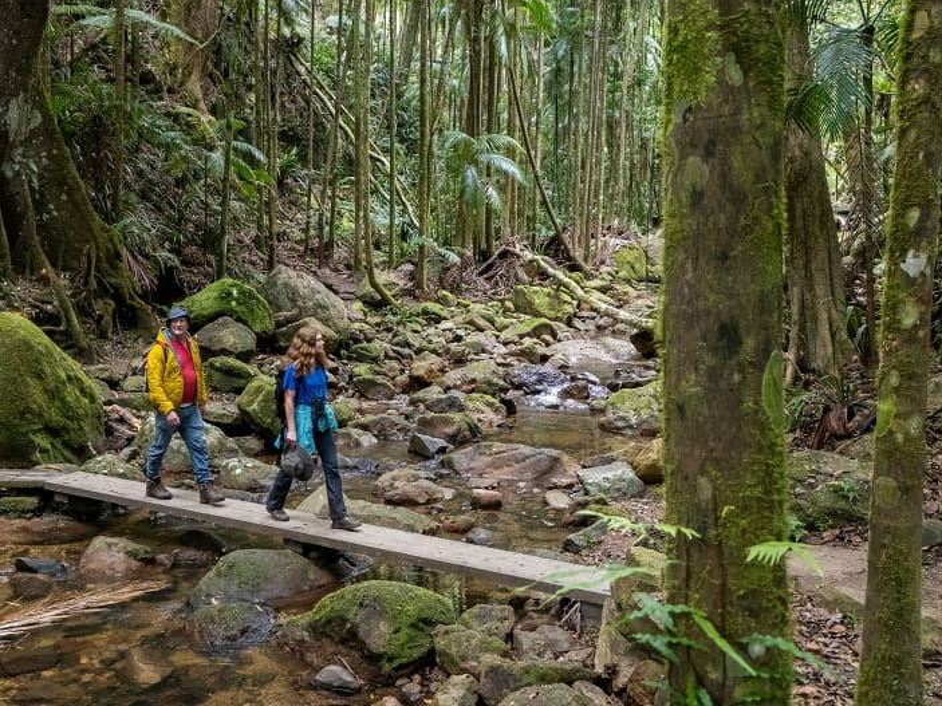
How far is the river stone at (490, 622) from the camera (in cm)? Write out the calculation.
Edge pixels: (460, 614), (511, 632)
Physical size ≈ 35.2 cm
Size in the image = √((511 − 460)² + (632 − 614)²) = 54 px
Focal length ≈ 880 px
Distance from the camera = focal length × physical size / size in the image = 880 × 35.2 / 54 = 573.6 cm
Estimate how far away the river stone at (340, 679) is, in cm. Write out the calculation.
Edge pixels: (313, 677), (361, 685)
Physical size ≈ 28.0 cm
Size in the image = √((361 − 313)² + (685 − 677)²) = 49 px
Distance from the camera = focal length × physical size / size in the image = 880 × 28.0 / 49 = 502.9 cm
